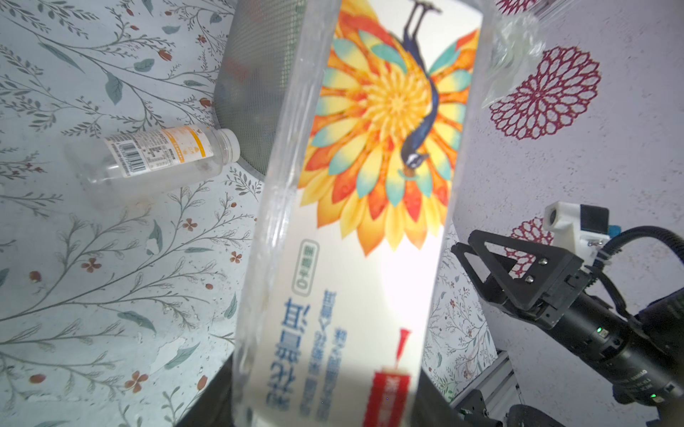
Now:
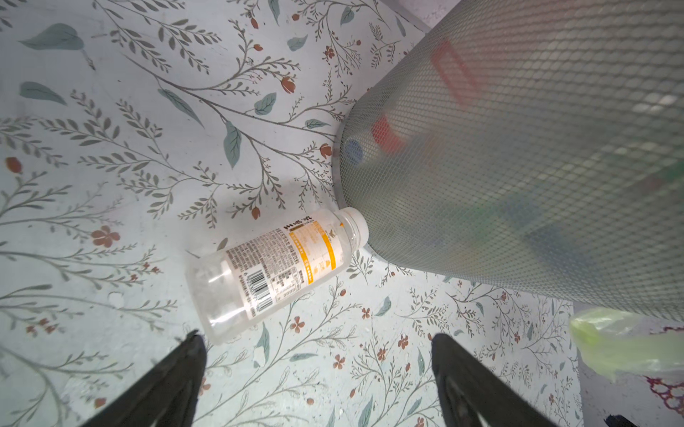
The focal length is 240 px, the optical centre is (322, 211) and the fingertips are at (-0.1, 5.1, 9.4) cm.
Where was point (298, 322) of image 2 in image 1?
[191, 223]
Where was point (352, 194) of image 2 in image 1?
[226, 123]
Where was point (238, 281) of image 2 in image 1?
[110, 147]
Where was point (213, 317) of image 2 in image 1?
[91, 178]
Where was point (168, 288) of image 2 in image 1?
[53, 184]
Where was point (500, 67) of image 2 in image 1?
out of view
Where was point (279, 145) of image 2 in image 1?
[159, 94]
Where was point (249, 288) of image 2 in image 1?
[121, 152]
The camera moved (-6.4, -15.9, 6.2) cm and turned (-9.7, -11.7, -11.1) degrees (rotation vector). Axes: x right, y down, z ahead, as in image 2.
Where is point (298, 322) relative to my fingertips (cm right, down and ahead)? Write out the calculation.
Match in image 1: (191, 223)
Lens distortion: small
Corrected for the turn = (191, 223) rotated by (9.7, 11.7, 11.1) degrees = (251, 164)
Disparity in y = 164 − 322 = -158 px
Pixels from centre = 164 − 211 = -47 px
Depth = (focal length × move down − pixels from centre × move ahead) ÷ disparity = (240 × (-15.9) − (-47) × 6.2) ÷ (-158) = (-3816 − (-291.4)) ÷ (-158) = -3524.6 ÷ (-158) = 22.3 cm
Right of the camera ≈ -2.2 cm
Down from the camera ≈ 9.6 cm
From the fingertips = (right, down, depth) − fingertips = (-2.2, 9.6, 22.3) − (-0.1, 5.1, 9.4) = (-2.1, 4.5, 12.9) cm
Would the fingertips close on that exact spot? no
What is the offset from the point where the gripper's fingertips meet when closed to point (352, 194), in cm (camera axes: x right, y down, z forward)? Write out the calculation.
Match in image 1: (226, 123)
Lens distortion: small
Corrected for the turn = (226, 123) rotated by (9.7, 11.7, 11.1) degrees = (296, 67)
Disparity in y = 67 − 194 = -127 px
Pixels from centre = 67 − 211 = -144 px
Depth = (focal length × move down − pixels from centre × move ahead) ÷ disparity = (240 × (-15.9) − (-144) × 6.2) ÷ (-127) = (-3816 − (-892.8)) ÷ (-127) = -2923.2 ÷ (-127) = 23.0 cm
Right of the camera = (x − centre x) × depth ÷ focal length = (352 − 322) × 23.0 ÷ 240 = 2.9 cm
Down from the camera = (y − centre y) × depth ÷ focal length = (194 − 211) × 23.0 ÷ 240 = -1.6 cm
From the fingertips = (right, down, depth) − fingertips = (2.9, -1.6, 23.0) − (-0.1, 5.1, 9.4) = (3.0, -6.7, 13.6) cm
Would the fingertips close on that exact spot? no
